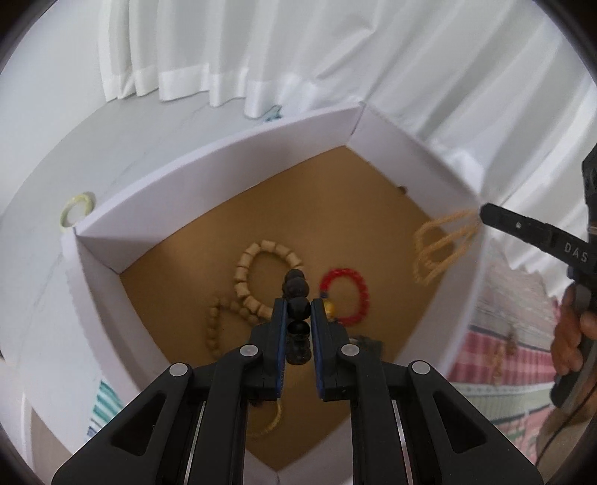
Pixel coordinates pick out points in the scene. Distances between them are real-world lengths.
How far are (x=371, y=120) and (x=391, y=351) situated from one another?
36.9cm

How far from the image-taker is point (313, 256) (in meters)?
0.284

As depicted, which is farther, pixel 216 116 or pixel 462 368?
pixel 216 116

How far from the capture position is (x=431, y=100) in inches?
12.60

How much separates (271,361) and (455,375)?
0.320 m

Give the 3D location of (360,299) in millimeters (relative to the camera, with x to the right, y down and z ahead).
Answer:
(77, 64, 267)

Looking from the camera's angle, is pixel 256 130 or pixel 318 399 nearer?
pixel 318 399

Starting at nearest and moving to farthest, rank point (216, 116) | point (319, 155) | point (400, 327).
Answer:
1. point (400, 327)
2. point (319, 155)
3. point (216, 116)

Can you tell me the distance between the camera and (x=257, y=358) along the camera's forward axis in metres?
0.071

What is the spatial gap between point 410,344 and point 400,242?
0.156 m

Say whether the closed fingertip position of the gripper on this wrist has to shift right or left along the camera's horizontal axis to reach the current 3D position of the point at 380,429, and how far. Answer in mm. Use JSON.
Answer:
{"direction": "right", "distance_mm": 21}

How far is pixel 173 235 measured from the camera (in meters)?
0.257

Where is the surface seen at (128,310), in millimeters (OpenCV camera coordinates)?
(-175, 66, 187)

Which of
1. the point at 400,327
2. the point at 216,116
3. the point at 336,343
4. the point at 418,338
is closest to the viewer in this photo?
the point at 336,343

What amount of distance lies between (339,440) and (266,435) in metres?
0.073

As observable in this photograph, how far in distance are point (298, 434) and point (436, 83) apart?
0.562 m

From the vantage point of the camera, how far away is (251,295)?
23.7 centimetres

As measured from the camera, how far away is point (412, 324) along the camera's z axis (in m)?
0.264

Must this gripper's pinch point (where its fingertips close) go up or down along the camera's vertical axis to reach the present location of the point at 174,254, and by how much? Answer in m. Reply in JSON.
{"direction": "up", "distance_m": 0.026}

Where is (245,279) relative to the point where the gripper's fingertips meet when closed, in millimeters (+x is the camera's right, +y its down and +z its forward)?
(-54, 0, 111)

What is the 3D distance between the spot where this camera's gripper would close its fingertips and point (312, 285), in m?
0.136

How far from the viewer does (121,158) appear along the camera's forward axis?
0.320 m

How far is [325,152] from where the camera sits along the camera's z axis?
393 mm

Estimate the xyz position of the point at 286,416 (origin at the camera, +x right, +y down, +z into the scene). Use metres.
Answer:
(-0.010, 0.171, 0.187)

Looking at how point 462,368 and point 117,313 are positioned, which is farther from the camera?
point 462,368

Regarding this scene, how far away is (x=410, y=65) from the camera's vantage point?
262 mm

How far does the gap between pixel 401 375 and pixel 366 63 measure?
0.460m
